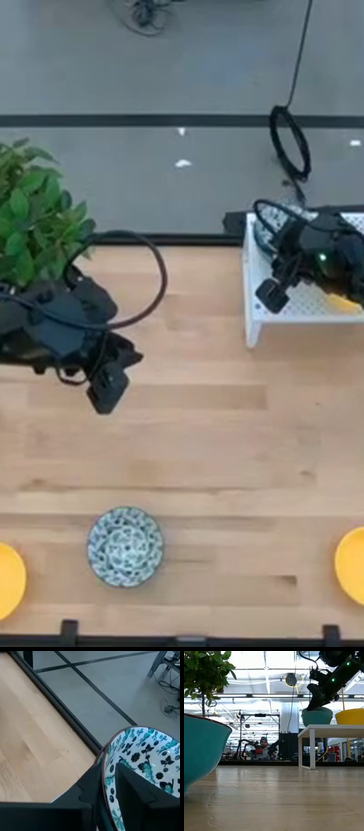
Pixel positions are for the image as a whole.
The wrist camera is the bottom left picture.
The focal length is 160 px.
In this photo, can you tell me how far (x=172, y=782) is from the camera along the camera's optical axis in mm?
161

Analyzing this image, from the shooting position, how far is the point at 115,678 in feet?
7.22

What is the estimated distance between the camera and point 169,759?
0.16 meters

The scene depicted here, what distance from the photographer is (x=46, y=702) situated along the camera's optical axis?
430mm

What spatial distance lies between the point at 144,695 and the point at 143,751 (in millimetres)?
2144

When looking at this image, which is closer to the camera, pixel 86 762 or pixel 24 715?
pixel 86 762

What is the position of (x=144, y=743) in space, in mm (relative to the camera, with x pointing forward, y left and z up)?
(162, -55, -2)

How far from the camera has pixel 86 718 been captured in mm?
1612

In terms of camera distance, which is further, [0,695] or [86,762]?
[0,695]

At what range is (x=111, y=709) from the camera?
1.78 meters

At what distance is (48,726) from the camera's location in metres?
0.38

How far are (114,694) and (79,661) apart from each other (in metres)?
0.74

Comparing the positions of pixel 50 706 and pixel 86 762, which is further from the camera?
pixel 50 706

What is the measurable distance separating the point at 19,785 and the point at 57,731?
0.15m

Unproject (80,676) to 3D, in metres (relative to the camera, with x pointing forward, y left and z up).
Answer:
(2.034, 0.116, 0.808)

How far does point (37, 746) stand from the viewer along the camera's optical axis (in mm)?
345

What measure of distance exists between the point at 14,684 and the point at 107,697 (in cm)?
154.7
